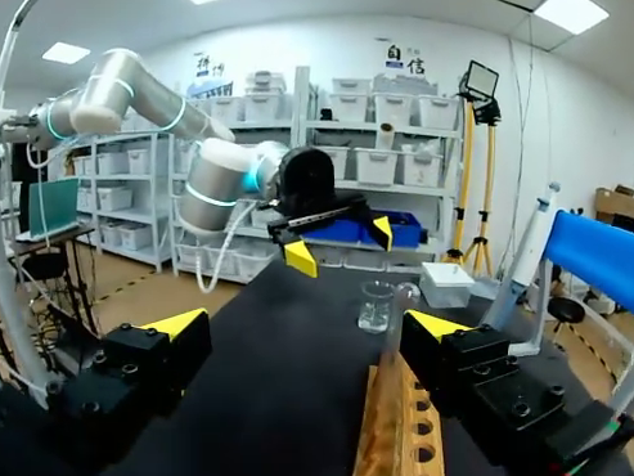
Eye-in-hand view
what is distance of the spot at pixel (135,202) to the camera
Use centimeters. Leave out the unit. 285.8
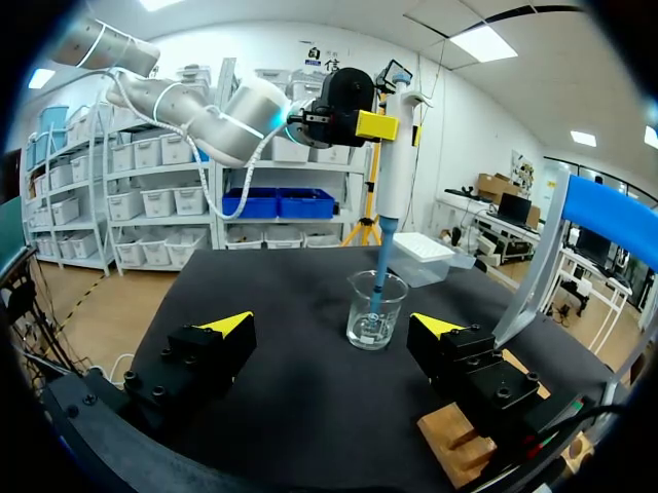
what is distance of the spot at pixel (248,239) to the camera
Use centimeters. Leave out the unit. 178.1
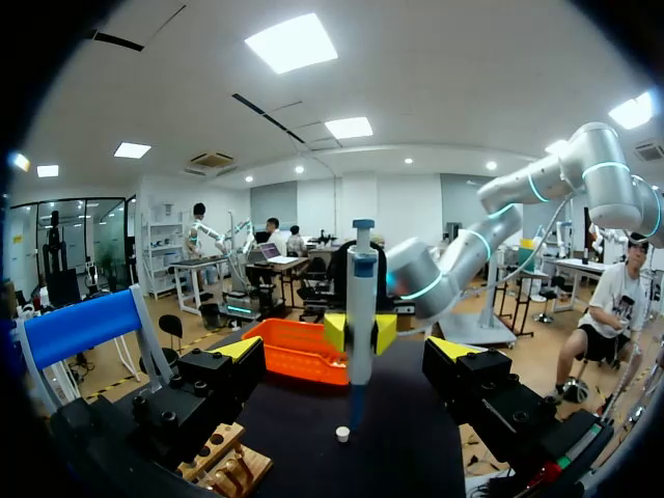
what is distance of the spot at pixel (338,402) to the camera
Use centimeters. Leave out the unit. 39.2
